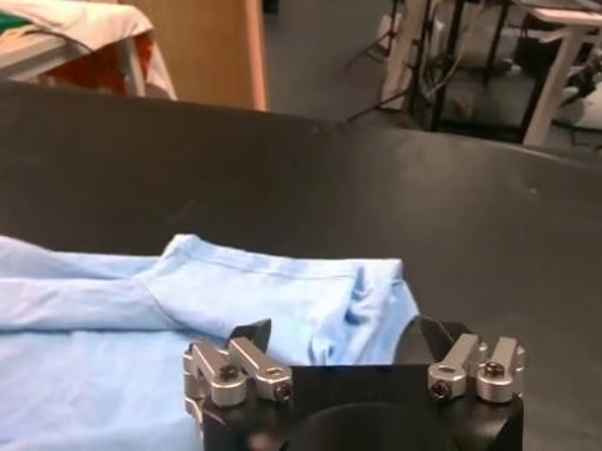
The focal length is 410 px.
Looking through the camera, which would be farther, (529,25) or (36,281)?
(529,25)

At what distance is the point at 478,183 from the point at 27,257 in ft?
1.477

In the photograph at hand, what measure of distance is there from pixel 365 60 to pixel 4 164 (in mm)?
3284

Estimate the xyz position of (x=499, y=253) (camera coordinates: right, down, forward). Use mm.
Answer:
(188, 26, 367)

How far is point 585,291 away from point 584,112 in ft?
8.425

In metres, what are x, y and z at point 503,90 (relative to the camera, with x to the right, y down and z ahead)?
(1.502, -1.005, 2.900)

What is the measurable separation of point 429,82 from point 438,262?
6.702 feet

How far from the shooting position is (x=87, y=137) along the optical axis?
0.545 metres

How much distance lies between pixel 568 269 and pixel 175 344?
0.342m

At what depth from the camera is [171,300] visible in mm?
305

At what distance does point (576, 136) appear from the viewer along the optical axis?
2334 millimetres

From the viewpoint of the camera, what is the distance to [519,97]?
280.0cm

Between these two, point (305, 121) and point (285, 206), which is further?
point (305, 121)

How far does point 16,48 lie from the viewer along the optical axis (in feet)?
2.759

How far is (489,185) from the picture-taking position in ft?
1.489

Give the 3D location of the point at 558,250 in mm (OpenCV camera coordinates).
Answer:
(248, 24, 369)

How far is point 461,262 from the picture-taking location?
0.358 metres

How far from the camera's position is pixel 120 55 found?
46.49 inches

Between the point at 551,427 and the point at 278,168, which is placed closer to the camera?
the point at 551,427

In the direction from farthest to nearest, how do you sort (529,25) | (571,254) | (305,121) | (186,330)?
(529,25), (305,121), (571,254), (186,330)

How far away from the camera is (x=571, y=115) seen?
2.359 meters

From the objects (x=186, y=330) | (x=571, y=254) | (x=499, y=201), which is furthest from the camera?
(x=499, y=201)

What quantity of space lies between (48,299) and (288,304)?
0.589 feet
